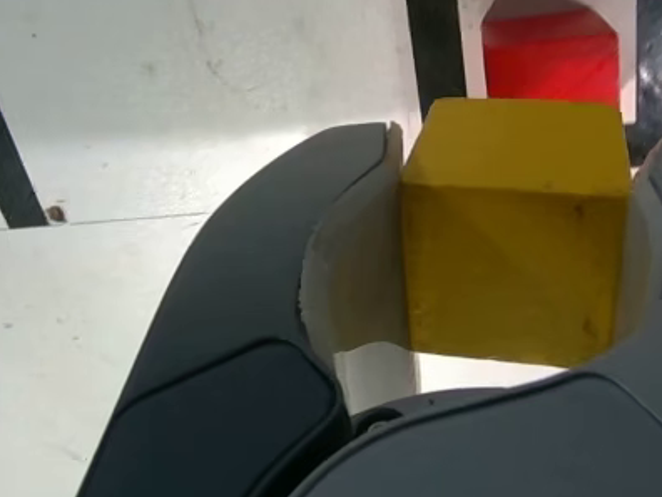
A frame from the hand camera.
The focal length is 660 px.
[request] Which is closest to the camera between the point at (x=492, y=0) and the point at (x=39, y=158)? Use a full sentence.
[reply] Out of the point at (x=492, y=0) and the point at (x=39, y=158), closest to the camera is the point at (x=492, y=0).
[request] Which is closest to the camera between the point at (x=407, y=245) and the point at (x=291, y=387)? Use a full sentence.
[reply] Out of the point at (x=407, y=245) and the point at (x=291, y=387), closest to the camera is the point at (x=291, y=387).
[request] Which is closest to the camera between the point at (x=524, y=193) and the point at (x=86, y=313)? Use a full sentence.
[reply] Out of the point at (x=524, y=193) and the point at (x=86, y=313), closest to the camera is the point at (x=524, y=193).
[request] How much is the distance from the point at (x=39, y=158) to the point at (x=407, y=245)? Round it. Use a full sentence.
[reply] distance from the point at (x=39, y=158) to the point at (x=407, y=245) is roughly 22 centimetres
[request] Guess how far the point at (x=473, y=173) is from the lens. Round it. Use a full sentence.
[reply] Along the camera's viewing axis, the point at (x=473, y=173) is 11 centimetres out.
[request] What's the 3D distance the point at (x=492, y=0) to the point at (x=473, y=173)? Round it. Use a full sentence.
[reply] The distance of the point at (x=492, y=0) from the point at (x=473, y=173) is about 14 centimetres.
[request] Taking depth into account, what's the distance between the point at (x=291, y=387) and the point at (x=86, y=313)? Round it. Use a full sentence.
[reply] Between the point at (x=291, y=387) and the point at (x=86, y=313), the distance is 27 centimetres.
